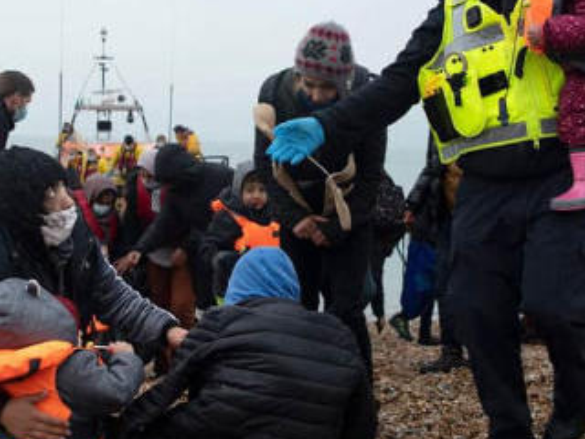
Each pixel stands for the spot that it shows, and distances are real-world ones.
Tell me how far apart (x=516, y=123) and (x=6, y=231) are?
6.48ft

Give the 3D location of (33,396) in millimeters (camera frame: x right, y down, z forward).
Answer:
(-854, 579, 2611)

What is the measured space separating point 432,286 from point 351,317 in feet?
12.4

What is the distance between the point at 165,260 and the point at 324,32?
2.85 metres

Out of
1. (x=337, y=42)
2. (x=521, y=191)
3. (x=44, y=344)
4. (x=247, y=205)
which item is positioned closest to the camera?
(x=44, y=344)

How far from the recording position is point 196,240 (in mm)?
6279

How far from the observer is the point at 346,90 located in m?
4.12

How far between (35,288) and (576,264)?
1.92m

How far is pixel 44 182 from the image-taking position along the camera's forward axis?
9.83 ft

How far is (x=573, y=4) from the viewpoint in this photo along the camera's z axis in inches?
111

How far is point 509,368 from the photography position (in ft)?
10.4

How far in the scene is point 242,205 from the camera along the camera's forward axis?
5.52 meters

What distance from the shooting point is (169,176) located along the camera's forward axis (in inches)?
242

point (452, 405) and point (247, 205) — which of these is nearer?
point (452, 405)

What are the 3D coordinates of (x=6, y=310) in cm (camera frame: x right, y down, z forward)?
(-91, 29, 250)

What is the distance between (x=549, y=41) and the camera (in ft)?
8.98

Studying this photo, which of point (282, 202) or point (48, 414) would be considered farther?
point (282, 202)

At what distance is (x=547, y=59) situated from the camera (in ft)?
9.53

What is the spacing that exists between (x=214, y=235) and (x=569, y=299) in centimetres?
292

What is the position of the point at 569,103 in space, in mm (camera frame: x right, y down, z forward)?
(1007, -424, 2847)

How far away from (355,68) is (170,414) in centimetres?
213

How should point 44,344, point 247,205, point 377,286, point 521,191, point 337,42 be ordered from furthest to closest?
point 377,286
point 247,205
point 337,42
point 521,191
point 44,344
